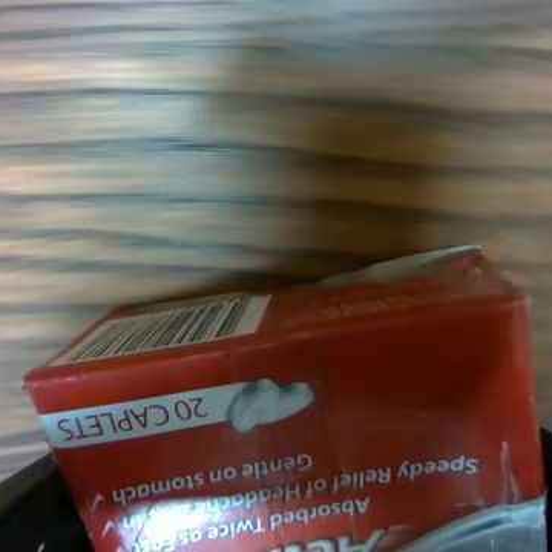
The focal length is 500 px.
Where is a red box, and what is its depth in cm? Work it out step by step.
Pixel: (296, 420)
Opposite edges: (51, 445), (532, 395)
Apparent span = sqrt((532 - 51)**2 + (445 - 395)**2) = 484 px
Physical span ~ 6.6 cm
Distance = focal length * physical span / apparent span = 500 * 6.6 / 484 = 6.8 cm
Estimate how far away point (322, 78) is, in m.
0.09
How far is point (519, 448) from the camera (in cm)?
6.8
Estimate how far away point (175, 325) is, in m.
0.08
